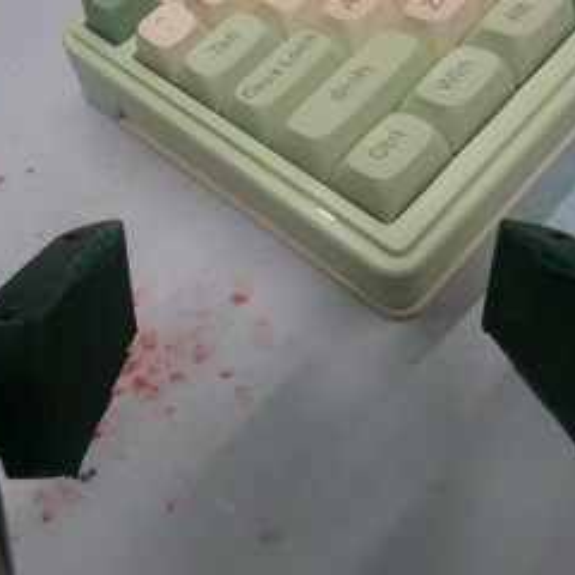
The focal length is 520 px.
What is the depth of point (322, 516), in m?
0.109
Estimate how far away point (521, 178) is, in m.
0.120
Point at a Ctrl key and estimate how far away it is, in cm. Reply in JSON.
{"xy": [389, 166], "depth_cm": 10.9}
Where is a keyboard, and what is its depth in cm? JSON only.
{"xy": [372, 118], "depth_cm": 11.9}
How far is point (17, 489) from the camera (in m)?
0.129
